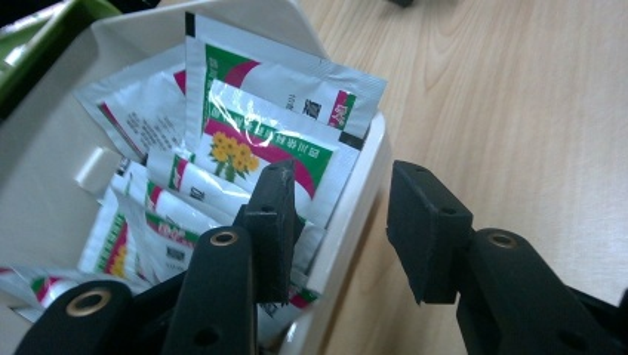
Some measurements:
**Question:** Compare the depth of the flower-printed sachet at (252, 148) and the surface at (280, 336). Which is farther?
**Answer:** the flower-printed sachet at (252, 148)

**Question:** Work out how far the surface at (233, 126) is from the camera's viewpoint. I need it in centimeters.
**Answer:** 13.9 centimeters

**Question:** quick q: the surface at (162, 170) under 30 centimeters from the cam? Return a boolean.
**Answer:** true

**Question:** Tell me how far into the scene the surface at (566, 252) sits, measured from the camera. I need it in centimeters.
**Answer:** 13.0 centimeters

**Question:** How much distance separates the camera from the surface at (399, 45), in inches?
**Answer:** 9.0 inches

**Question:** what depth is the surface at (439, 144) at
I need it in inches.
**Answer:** 7.0 inches

